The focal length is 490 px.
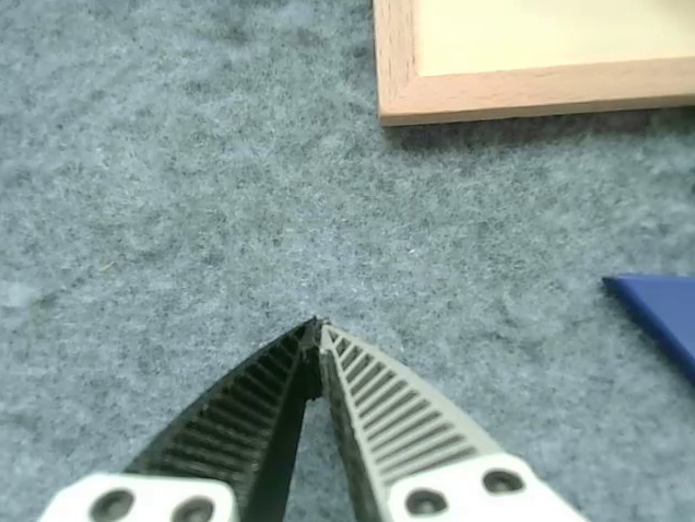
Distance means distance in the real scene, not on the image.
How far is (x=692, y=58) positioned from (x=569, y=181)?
0.04 meters

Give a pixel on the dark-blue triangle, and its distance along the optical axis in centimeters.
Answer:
(663, 316), 11.8 centimeters

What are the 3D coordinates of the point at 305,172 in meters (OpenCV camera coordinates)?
(-0.011, -0.024, 0.134)

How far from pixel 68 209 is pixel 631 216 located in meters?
0.15

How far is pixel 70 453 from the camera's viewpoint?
0.13 meters

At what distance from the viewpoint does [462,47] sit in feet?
0.43

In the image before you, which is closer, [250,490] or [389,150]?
[250,490]

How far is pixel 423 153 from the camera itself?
13.3 centimetres

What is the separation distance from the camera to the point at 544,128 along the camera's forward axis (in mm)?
131

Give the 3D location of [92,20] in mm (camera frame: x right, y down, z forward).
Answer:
(-73, -69, 142)

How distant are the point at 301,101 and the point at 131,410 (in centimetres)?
9.6

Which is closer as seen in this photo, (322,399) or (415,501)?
(415,501)

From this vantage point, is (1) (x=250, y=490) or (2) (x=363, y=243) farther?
(2) (x=363, y=243)

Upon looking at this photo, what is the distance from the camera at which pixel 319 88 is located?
0.14 metres

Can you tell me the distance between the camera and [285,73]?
0.14 meters

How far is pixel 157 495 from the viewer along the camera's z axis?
0.07 metres

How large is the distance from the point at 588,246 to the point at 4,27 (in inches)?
6.90

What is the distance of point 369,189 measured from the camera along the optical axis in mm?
133
